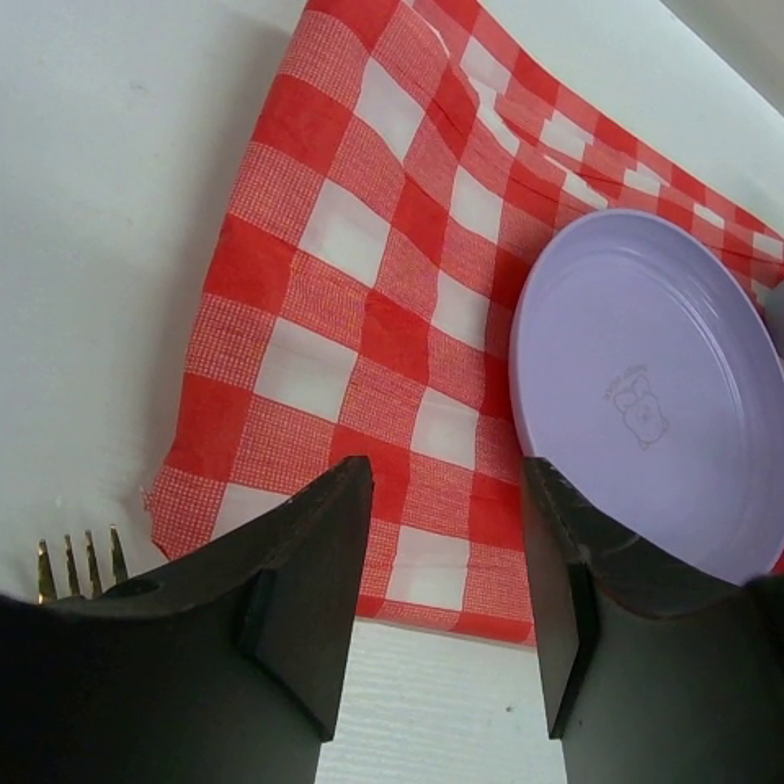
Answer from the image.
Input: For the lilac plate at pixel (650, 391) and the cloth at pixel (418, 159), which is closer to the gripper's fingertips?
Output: cloth
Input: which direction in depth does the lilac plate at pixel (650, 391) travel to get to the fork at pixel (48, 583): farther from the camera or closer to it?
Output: closer
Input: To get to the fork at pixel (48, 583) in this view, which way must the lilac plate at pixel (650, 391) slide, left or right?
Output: left
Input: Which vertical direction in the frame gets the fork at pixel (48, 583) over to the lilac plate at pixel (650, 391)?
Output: up
